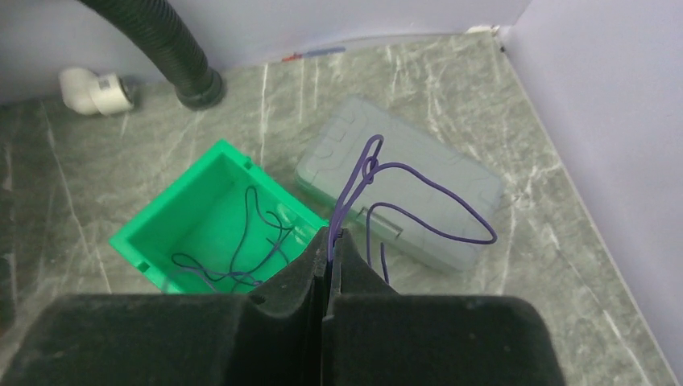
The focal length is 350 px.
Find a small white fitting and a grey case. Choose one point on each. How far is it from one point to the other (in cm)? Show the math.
Small white fitting: at (93, 94), depth ≈ 34.6 cm
Grey case: at (359, 121), depth ≈ 36.4 cm
Offset in the image plane ≈ 26.7 cm
Depth offset = 36.4 − 34.6 = 1.8 cm
Straight-line distance = √(offset in the image plane² + depth offset²) = √(26.7² + 1.8²) = 26.8 cm
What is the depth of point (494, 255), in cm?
38.8
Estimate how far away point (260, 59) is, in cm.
42.9
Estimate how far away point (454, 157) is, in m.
0.366
